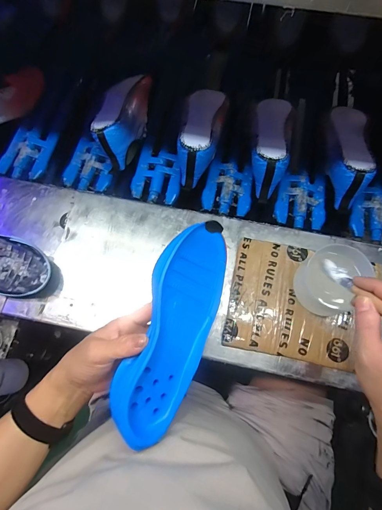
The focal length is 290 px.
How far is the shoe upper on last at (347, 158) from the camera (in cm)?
54.8
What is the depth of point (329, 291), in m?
0.401
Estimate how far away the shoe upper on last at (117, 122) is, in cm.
57.7
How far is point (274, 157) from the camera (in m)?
0.517
